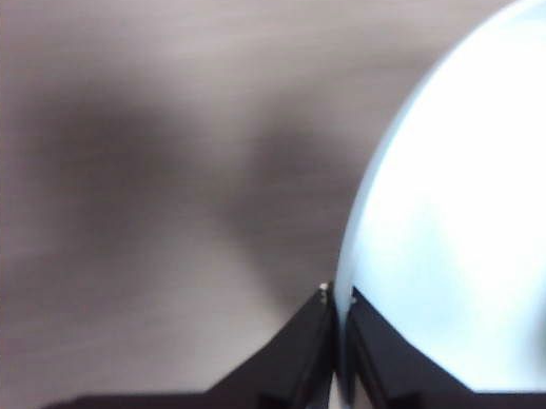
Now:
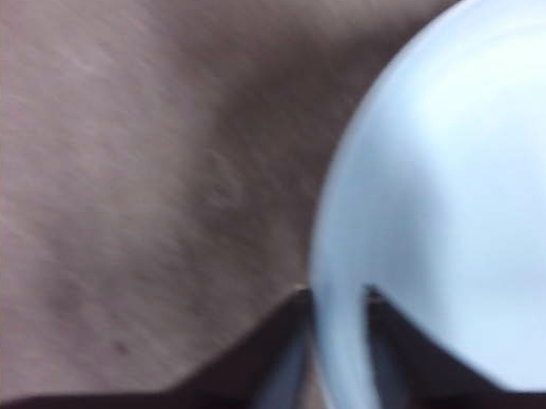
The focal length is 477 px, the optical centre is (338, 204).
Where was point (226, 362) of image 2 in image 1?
on the gripper
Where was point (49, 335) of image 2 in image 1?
out of view
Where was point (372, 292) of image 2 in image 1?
on the gripper
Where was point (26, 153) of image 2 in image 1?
out of view
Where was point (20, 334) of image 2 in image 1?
out of view
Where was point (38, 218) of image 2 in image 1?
out of view
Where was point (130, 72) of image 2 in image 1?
out of view
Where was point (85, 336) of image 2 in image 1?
out of view
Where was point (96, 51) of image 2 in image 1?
out of view
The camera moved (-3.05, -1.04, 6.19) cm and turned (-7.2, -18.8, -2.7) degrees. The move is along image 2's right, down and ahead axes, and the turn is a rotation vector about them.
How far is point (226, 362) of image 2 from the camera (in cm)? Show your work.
Match in image 1: it moves with the camera, so can't triangulate
Depth ≈ 8.9 cm
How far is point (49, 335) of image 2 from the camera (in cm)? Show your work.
Match in image 1: out of view, so can't triangulate
Depth ≈ 17.9 cm
